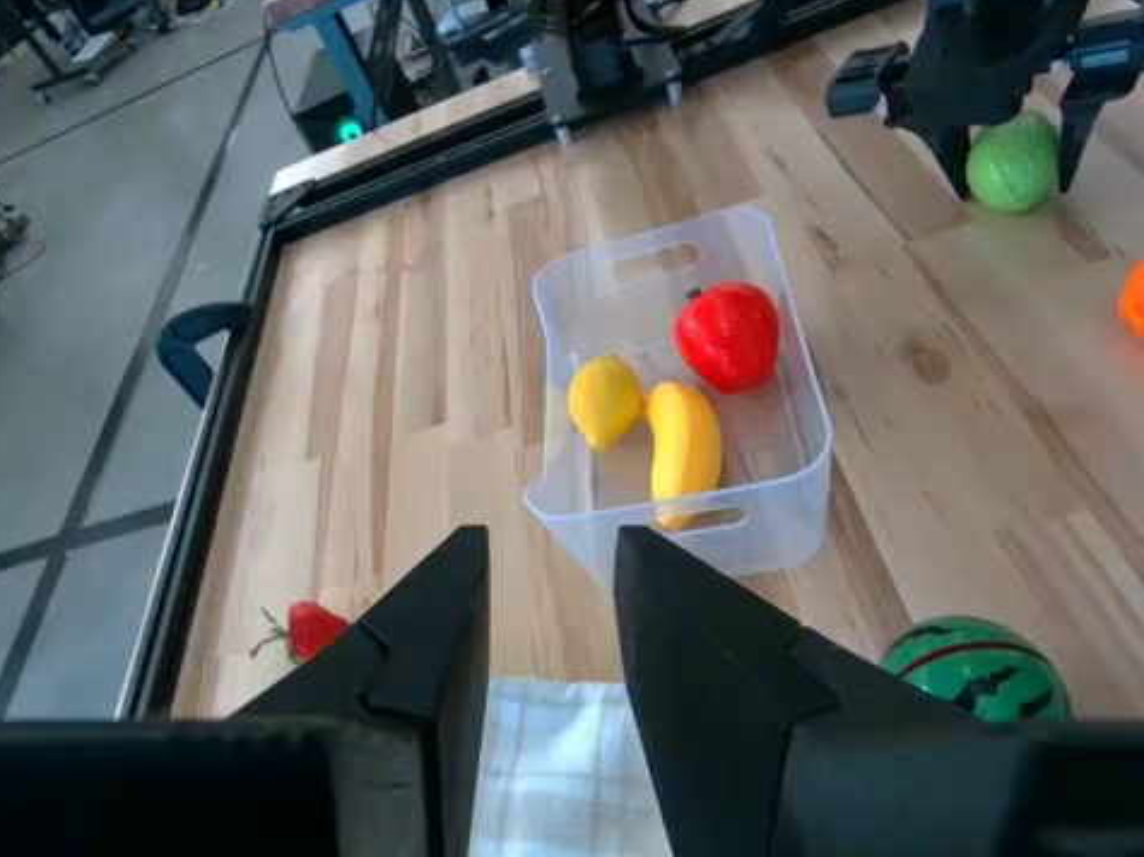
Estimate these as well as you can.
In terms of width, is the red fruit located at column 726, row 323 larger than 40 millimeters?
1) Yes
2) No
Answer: 1
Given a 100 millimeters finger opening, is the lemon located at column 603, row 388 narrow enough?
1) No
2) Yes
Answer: 2
